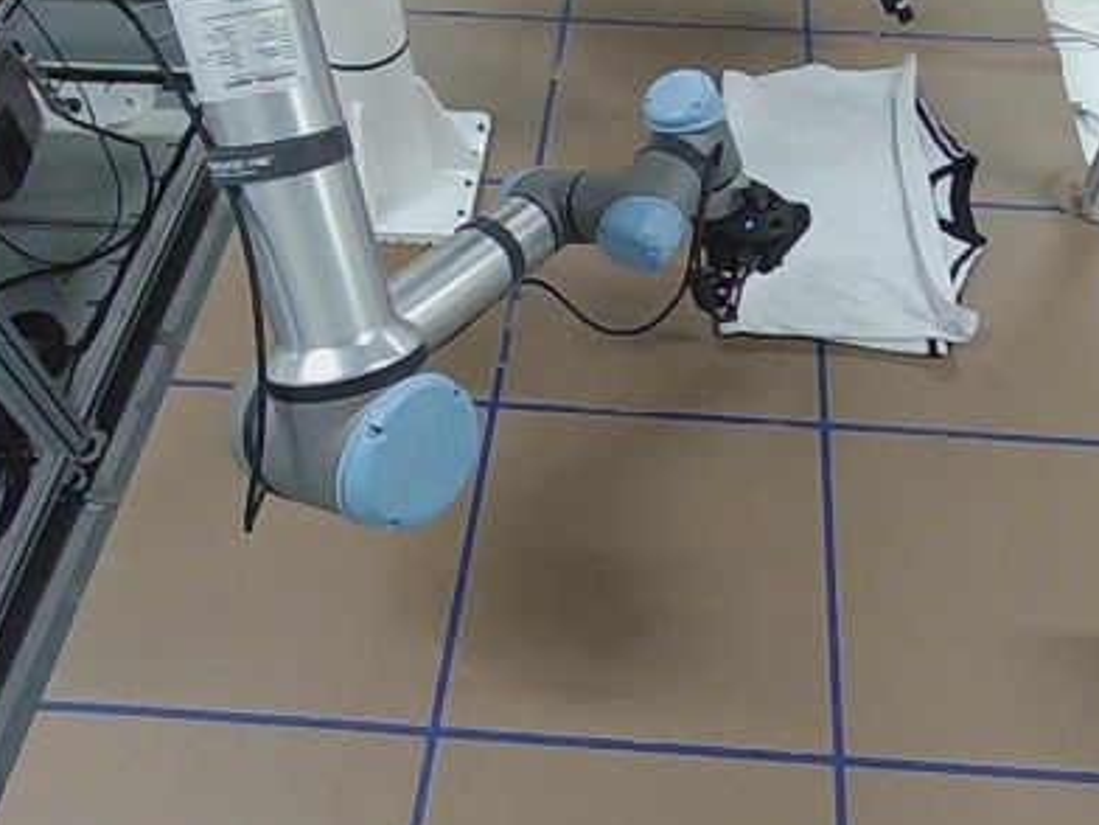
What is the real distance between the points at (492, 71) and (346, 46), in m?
0.416
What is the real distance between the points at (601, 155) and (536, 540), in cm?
64.1
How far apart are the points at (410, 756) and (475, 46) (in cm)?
114.3
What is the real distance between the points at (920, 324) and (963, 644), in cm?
43.1
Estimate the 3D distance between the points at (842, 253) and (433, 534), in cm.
66.7
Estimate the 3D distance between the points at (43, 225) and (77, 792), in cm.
190.3
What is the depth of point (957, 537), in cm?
115.1
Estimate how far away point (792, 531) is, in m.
1.153
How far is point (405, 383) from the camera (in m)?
0.722
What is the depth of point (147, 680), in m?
1.056
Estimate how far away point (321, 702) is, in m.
1.037
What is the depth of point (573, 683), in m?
1.052
